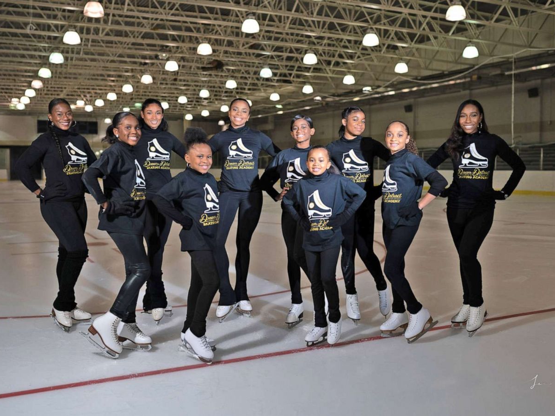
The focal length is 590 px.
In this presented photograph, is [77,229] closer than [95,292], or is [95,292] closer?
[77,229]

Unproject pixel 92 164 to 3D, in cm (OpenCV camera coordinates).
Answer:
(-114, -27, 359)

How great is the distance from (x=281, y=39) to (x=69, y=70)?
8691mm

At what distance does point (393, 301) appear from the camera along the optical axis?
4.13 meters

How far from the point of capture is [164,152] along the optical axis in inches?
173

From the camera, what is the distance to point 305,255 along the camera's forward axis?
12.5ft

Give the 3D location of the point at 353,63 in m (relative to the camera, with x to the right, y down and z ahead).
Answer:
(2.91, -5.55, 22.58)

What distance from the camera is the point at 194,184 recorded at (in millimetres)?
3559

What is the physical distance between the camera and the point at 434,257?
7.18 metres

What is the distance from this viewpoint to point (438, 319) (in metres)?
4.40

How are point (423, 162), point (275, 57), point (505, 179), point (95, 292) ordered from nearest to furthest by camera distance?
point (423, 162) < point (95, 292) < point (505, 179) < point (275, 57)

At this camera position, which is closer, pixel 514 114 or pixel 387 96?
pixel 514 114

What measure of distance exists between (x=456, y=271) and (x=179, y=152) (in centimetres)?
332

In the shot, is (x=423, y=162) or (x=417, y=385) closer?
(x=417, y=385)

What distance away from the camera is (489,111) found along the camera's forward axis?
70.5 feet

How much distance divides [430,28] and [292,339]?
59.3ft

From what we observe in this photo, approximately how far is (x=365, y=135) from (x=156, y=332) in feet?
81.6

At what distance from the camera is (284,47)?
869 inches

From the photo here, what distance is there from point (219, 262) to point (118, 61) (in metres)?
21.2

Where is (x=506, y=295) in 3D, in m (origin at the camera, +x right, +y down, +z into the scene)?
(1.98, 0.75, 5.14)

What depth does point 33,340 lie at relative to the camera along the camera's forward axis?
12.5ft

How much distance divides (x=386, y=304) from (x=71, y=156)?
2582 mm

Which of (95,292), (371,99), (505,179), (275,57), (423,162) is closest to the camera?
(423,162)
